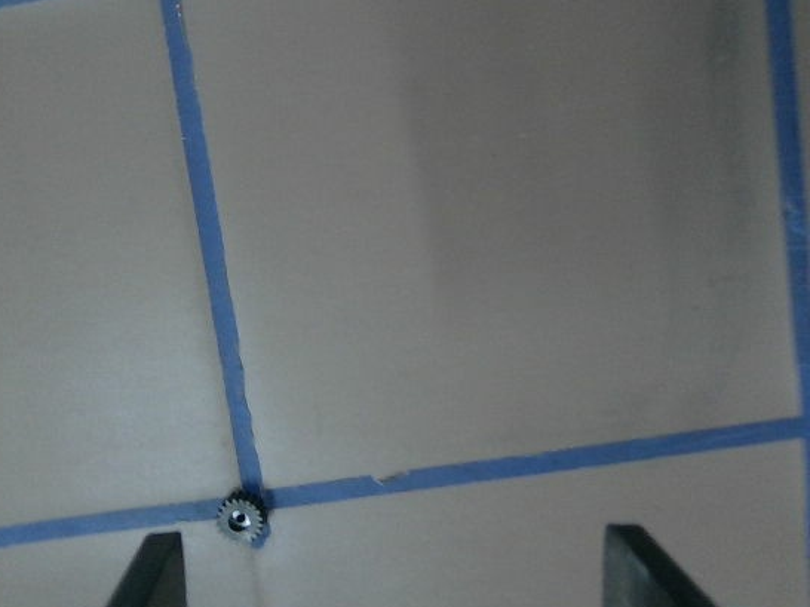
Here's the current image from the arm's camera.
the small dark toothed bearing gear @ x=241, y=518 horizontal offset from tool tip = Left by 6 cm
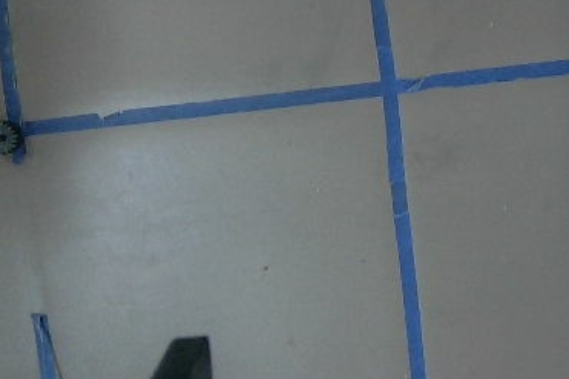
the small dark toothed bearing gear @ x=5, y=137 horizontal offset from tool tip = Left by 25 cm
